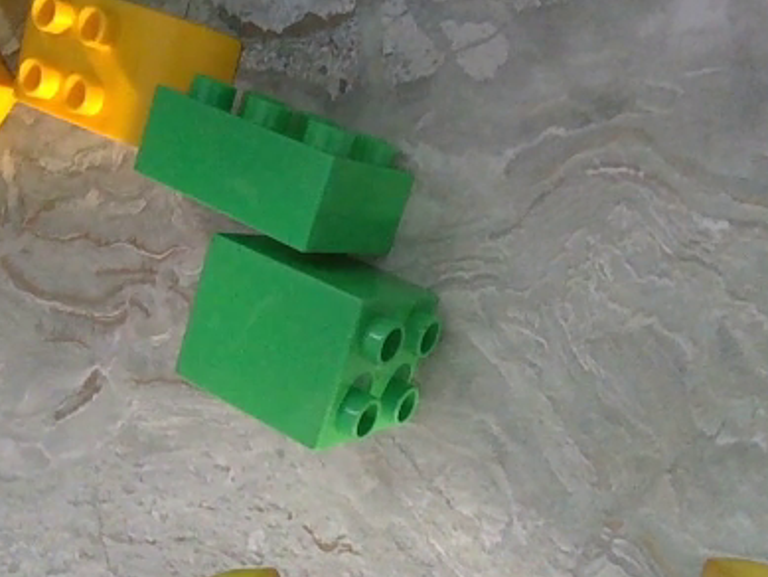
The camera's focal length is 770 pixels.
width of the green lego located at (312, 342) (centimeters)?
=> Approximately 4.7 centimeters
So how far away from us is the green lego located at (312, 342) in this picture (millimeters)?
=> Approximately 147 millimeters
